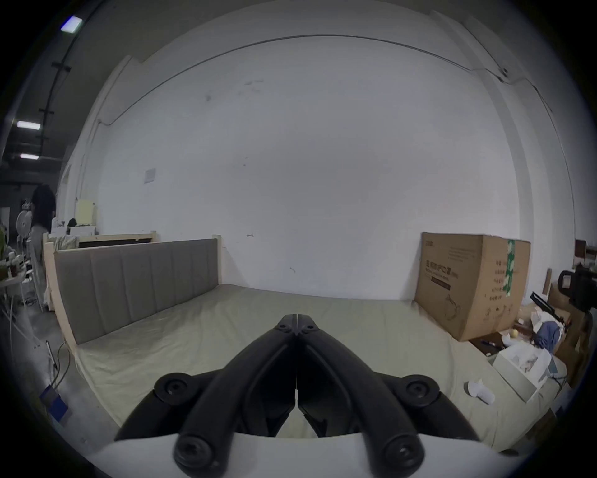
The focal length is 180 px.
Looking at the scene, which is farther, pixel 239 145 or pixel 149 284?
pixel 239 145

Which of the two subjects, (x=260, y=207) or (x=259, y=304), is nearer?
(x=259, y=304)

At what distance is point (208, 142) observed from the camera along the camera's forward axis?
4.242ft

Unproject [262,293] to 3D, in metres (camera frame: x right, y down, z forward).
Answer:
(-0.250, 0.369, 1.168)

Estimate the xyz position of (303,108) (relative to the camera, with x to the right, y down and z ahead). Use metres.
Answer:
(0.033, -1.048, 1.160)

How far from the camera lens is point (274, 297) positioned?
3.659 ft

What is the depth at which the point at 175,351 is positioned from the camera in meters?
0.446

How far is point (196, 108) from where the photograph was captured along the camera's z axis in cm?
130.1

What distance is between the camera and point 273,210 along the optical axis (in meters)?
1.234

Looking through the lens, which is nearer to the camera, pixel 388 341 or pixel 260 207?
pixel 388 341

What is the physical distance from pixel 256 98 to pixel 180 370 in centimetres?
186.6

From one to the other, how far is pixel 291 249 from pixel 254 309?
491 mm

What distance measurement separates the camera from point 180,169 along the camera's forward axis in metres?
1.344

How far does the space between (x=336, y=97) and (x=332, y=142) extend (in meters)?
0.452

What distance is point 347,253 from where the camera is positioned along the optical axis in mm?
1162

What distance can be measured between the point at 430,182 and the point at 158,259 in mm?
1782

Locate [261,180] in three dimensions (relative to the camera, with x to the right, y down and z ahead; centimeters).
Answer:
(-27.9, -43.9, 123.9)

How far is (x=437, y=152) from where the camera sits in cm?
99.7

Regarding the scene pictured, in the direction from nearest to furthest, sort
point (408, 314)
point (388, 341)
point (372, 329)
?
point (388, 341) < point (372, 329) < point (408, 314)

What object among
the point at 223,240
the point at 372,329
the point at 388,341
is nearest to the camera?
the point at 388,341

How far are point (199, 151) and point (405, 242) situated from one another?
6.075 feet

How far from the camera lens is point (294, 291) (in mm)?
1231

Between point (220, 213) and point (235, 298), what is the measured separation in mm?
673
